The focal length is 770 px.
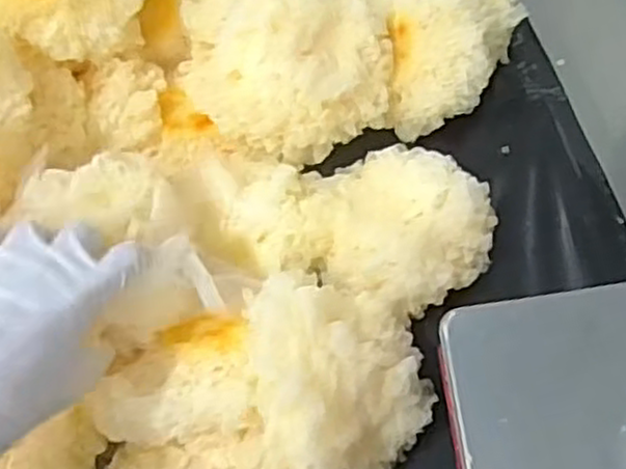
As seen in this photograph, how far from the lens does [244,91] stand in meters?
0.56

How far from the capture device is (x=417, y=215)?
1.716 feet

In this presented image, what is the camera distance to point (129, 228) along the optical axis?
0.49 meters

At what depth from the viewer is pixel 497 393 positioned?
1.276ft

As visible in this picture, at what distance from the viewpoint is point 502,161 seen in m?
0.58

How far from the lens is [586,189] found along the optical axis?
548 mm

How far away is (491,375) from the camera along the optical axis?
0.39 meters

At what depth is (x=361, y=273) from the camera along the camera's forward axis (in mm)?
502

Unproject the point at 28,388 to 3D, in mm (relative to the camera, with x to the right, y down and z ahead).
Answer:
(-130, 71, 386)

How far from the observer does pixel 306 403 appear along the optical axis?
0.43m

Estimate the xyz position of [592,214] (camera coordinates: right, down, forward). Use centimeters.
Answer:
(20.3, -1.5, 53.7)

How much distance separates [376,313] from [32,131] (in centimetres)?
28.1

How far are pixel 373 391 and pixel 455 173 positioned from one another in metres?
0.16

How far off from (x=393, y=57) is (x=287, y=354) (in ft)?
0.82

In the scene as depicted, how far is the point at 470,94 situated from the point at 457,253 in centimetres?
12.3

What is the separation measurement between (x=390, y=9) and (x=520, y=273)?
0.22m

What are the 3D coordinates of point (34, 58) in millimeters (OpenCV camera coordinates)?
(-196, -128, 578)
